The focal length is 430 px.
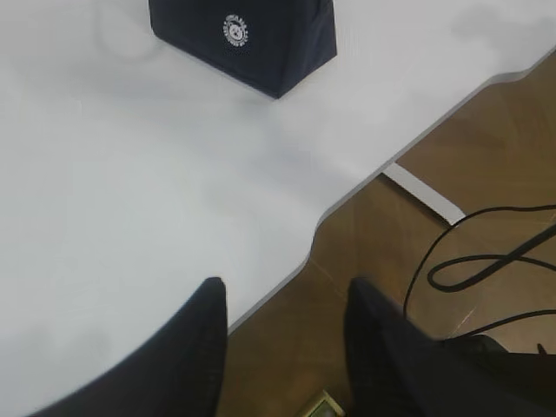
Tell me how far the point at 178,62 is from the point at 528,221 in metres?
1.21

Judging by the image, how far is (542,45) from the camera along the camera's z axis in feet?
1.94

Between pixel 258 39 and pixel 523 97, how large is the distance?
1524 mm

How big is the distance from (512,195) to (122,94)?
50.08 inches

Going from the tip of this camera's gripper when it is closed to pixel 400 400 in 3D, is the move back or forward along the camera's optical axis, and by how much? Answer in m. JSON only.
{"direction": "back", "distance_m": 0.048}

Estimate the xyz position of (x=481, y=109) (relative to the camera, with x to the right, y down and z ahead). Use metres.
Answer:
(0.758, -0.318, 1.602)

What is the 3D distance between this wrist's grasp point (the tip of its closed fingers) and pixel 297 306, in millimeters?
1089

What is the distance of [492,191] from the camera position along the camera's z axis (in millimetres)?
1379

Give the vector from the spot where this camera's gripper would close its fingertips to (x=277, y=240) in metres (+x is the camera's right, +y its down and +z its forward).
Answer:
(-0.003, 0.011, 0.278)

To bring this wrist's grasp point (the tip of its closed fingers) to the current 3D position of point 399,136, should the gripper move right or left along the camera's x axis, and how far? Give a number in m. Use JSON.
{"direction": "right", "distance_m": 0.135}

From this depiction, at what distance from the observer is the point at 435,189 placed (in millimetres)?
1379

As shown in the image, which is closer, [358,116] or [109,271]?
[109,271]

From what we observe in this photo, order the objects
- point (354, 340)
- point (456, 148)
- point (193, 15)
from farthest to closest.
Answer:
1. point (456, 148)
2. point (193, 15)
3. point (354, 340)

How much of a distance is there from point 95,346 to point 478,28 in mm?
620

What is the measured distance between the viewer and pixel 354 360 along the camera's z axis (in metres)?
0.11

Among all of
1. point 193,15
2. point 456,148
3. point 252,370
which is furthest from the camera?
point 456,148

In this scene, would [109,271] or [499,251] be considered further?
[499,251]

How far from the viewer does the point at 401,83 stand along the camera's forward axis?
54.0 cm

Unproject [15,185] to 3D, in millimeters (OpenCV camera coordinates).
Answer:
(-263, -9, 431)

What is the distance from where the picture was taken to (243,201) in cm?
42.5

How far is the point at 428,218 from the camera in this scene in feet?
4.33

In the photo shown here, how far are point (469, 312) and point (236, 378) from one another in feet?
2.10

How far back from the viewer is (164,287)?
369 millimetres

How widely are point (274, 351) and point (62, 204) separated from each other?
818 millimetres

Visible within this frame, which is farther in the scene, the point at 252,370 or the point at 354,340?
the point at 252,370

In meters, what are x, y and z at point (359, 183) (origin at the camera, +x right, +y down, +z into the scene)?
(0.085, -0.011, 0.445)

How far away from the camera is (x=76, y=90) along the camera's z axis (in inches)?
20.33
